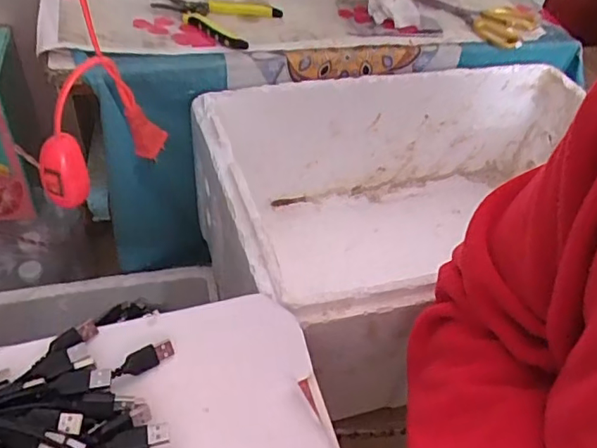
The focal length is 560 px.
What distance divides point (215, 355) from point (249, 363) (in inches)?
1.00

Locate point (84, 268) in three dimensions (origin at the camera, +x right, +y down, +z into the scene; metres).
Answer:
(-0.385, 0.080, 1.009)

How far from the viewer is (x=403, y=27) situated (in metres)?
0.749

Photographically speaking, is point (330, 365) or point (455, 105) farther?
point (455, 105)

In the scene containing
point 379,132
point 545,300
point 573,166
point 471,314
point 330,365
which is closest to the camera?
point 573,166

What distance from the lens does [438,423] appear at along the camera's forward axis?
37.1 cm

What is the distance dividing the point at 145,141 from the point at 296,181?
1.227 ft

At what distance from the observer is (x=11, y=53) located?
2.801ft

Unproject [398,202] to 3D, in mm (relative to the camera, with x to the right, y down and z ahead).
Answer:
(155, -33, 857)

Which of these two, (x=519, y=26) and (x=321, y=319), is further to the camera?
(x=519, y=26)

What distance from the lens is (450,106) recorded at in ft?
2.565

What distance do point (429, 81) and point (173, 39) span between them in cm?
33.7

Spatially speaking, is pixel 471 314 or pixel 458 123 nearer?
pixel 471 314

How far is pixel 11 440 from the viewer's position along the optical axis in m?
0.312

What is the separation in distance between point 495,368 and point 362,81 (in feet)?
1.477

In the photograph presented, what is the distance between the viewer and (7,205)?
32.68 inches

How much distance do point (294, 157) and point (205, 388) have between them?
42.7cm

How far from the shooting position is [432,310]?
0.430 meters

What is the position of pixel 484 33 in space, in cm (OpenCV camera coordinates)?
(26.2, -26.9, 78.0)

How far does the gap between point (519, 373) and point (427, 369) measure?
0.238 feet

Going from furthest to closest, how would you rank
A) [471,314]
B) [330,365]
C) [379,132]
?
[379,132]
[330,365]
[471,314]

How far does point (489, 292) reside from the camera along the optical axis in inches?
13.74

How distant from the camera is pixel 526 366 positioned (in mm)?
359
